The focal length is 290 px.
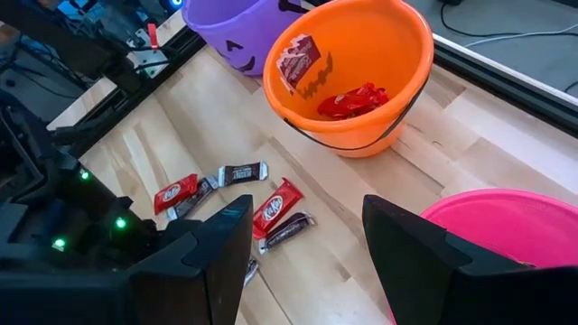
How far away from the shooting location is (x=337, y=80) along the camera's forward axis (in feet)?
1.325

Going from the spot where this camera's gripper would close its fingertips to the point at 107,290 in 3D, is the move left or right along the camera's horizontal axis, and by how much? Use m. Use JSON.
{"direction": "left", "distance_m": 0.031}

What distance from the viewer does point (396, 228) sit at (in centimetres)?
8.2

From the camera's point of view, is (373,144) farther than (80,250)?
Yes

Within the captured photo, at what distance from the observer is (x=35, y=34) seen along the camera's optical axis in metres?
0.427

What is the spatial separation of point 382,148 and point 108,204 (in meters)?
0.311

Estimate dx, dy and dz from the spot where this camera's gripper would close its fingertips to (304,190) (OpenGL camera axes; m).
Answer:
(0.012, -0.020, -0.283)

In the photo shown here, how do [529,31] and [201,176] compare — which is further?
[529,31]

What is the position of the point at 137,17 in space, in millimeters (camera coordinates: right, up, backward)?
(-1185, 1131, -2302)

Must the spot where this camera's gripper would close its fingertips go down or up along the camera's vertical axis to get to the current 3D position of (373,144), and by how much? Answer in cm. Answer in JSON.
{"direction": "up", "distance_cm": 3.6}

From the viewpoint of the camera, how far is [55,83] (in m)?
1.500

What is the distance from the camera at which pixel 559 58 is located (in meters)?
1.167

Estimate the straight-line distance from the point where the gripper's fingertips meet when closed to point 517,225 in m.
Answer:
0.205

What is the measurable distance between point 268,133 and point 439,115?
0.778 ft

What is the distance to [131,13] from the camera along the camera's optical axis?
7.758 feet

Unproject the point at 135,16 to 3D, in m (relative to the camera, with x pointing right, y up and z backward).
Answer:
(-1.208, 1.146, -2.317)

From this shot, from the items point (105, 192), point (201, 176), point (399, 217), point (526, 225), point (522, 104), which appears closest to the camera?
point (399, 217)

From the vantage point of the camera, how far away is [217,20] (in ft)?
1.655

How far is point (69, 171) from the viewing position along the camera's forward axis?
26.4 cm

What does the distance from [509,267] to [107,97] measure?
0.740 metres

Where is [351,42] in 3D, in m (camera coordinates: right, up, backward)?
(0.078, 0.144, -0.357)

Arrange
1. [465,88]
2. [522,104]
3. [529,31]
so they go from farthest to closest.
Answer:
[529,31]
[465,88]
[522,104]

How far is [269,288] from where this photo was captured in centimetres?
35.4

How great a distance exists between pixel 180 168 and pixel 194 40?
0.290m

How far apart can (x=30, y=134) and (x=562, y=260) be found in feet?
1.388

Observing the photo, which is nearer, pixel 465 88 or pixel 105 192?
pixel 105 192

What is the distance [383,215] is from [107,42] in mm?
591
